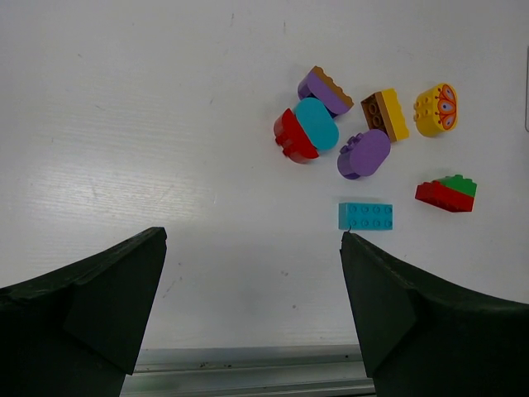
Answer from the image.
For a viewer looking at a mirror reflection of this photo, which item sits on the left-hand side, the cyan rectangular studded brick @ (355, 215) or the green brick @ (456, 182)? -> The green brick.
In the image, which direction should the green brick @ (456, 182) be nudged to increase its distance from the cyan rectangular studded brick @ (355, 215), right or left? -> Right.
